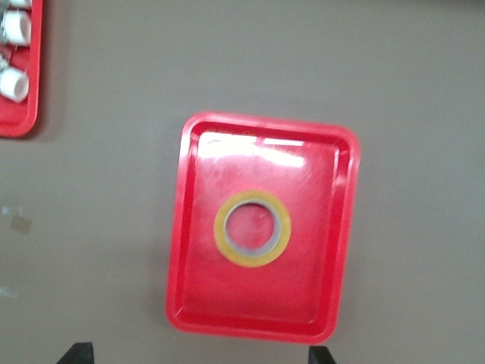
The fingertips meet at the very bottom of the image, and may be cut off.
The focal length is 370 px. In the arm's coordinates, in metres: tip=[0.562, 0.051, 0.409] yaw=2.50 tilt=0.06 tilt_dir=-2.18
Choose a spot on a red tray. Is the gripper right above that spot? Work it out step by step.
Red tray: pixel (206, 295)
Going straight down, the gripper lands at: (219, 245)
Error right in the picture ≈ -0.022 m
Error up in the picture ≈ -0.083 m
Picture right, in the arm's axes = (cos(yaw), sin(yaw)) = (cos(2.50), sin(2.50)) = (-0.801, 0.598)
Picture up, in the arm's axes = (-sin(yaw), cos(yaw)) = (-0.598, -0.801)
Move = error right × picture right + error up × picture up = -0.022 × (-0.801, 0.598) + (-0.083) × (-0.598, -0.801) = (0.067, 0.053) m
Target = tip + move = (0.562, 0.051) + (0.067, 0.053) = (0.629, 0.104) m
Length of the move = √(0.067² + 0.053²) = 0.085 m
Lined up (within 0.02 m)? 0.085 ≥ 0.02, so no
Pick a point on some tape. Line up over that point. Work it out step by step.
Tape: pixel (252, 227)
Going straight down, the gripper lands at: (219, 245)
Error right in the picture ≈ 0.052 m
Error up in the picture ≈ 0.025 m
Picture right, in the arm's axes = (cos(yaw), sin(yaw)) = (cos(2.50), sin(2.50)) = (-0.801, 0.598)
Picture up, in the arm's axes = (-sin(yaw), cos(yaw)) = (-0.598, -0.801)
Move = error right × picture right + error up × picture up = 0.052 × (-0.801, 0.598) + 0.025 × (-0.598, -0.801) = (-0.057, 0.011) m
Target = tip + move = (0.562, 0.051) + (-0.057, 0.011) = (0.505, 0.062) m
Length of the move = √((-0.057)² + 0.011²) = 0.058 m
Lined up before moving (within 0.02 m)? 0.058 ≥ 0.02, so no
